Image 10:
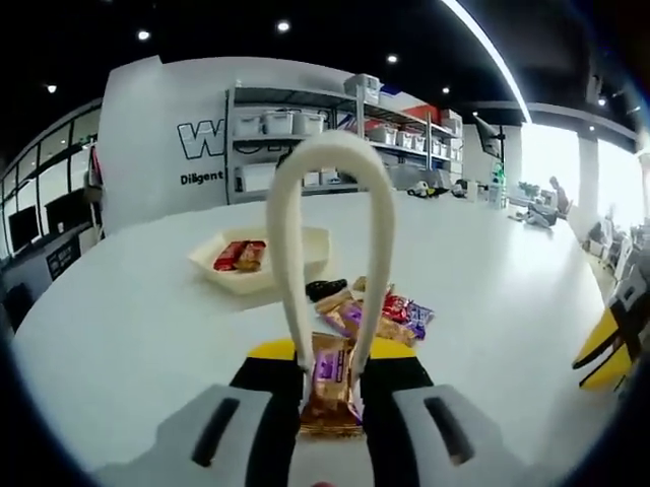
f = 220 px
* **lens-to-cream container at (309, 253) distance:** 0.319 meters
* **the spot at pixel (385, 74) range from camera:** 2.728 meters
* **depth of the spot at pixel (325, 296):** 0.213 meters
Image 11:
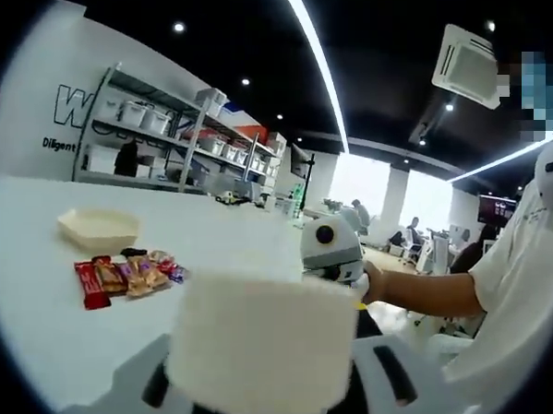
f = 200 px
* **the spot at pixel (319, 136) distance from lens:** 5.294 meters
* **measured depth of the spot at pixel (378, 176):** 4.957 meters
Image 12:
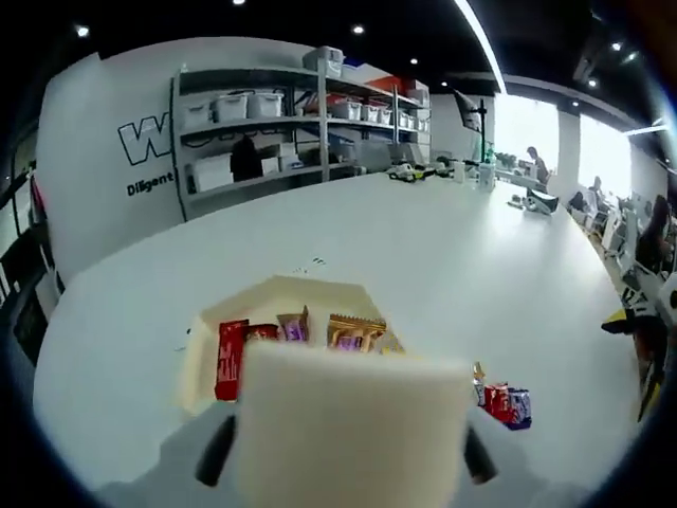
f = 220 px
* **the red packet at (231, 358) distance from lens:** 0.165 meters
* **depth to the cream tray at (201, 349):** 0.174 meters
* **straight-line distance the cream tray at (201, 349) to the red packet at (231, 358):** 0.041 meters
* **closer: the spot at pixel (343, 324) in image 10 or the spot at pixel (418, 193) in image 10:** the spot at pixel (343, 324) in image 10
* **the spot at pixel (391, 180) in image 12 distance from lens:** 1.050 meters
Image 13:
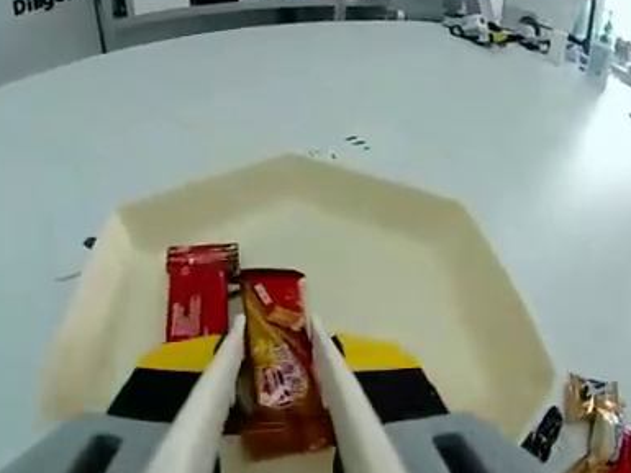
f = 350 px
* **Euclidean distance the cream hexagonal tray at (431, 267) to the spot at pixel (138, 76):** 0.470 meters
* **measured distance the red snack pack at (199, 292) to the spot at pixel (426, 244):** 0.120 meters
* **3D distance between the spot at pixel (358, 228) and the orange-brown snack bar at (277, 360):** 0.099 meters
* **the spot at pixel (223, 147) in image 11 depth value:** 3.012 meters
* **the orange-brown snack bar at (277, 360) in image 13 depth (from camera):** 0.119 meters
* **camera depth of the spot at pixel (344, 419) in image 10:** 0.092 meters
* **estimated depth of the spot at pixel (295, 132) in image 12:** 2.419 meters
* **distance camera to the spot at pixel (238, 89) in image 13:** 0.380 meters
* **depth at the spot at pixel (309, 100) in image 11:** 3.405 meters
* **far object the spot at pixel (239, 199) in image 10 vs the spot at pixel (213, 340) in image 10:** the spot at pixel (239, 199) in image 10
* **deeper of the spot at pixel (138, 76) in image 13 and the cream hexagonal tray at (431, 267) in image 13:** the spot at pixel (138, 76) in image 13
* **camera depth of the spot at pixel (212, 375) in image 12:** 0.158 meters
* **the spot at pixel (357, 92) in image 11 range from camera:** 2.753 meters
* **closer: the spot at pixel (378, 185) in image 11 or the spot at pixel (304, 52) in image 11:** the spot at pixel (304, 52) in image 11
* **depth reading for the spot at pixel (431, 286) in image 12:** 0.288 meters
